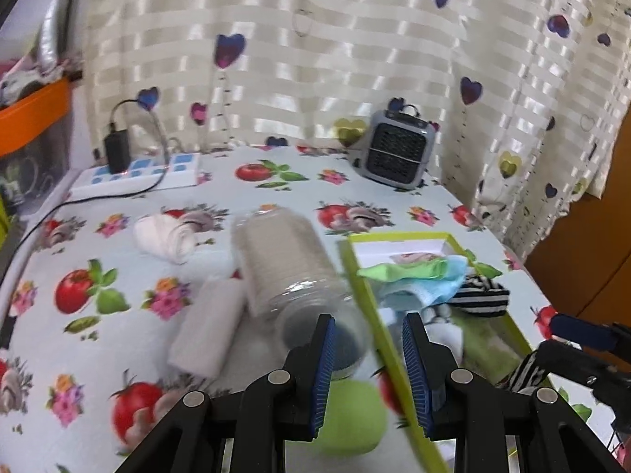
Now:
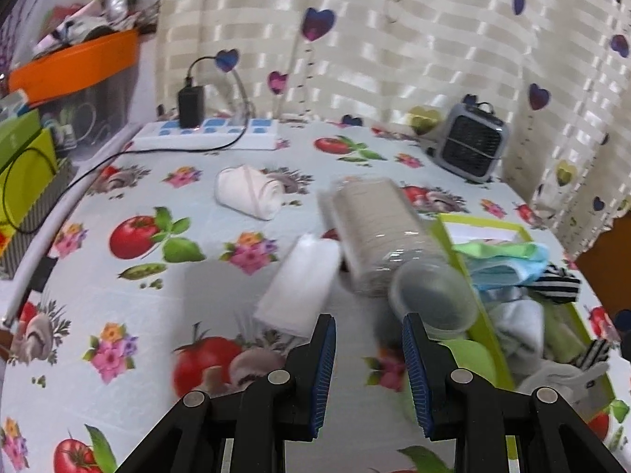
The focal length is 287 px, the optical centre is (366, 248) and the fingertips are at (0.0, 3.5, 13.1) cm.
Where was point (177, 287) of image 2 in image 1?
[110, 337]
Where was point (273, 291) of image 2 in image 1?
[182, 336]
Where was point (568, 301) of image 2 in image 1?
[496, 314]
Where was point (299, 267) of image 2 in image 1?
[204, 312]
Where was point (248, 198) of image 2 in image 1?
[159, 246]
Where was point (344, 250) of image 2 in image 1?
[245, 290]
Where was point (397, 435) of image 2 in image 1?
[307, 468]
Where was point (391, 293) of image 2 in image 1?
[276, 335]
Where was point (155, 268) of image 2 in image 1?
[92, 320]
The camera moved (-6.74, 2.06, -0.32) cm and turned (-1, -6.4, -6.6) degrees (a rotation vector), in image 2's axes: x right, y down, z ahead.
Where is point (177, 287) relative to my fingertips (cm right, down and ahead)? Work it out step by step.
Match in image 1: (110, 337)
Lens distortion: too large to triangulate
Depth ~ 21.4 cm
Right of the camera ~ -16.8 cm
Down from the camera ~ 3.5 cm
Offset = (right, down, depth) - fingertips = (-16.8, 3.5, 21.4) - (0.0, 3.5, 13.1) = (-16.8, 0.0, 8.3) cm
If I closed now, would that point be between the fingertips? no
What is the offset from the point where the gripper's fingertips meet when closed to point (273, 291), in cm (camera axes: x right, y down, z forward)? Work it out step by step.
Match in image 1: (182, 336)
Lens distortion: too large to triangulate
Depth ~ 22.1 cm
Right of the camera ~ -7.5 cm
Down from the camera ~ 3.5 cm
Offset = (right, down, depth) - fingertips = (-7.5, 3.5, 22.1) - (0.0, 3.5, 13.1) = (-7.5, 0.0, 9.0) cm
If I closed now, would that point be between the fingertips? no
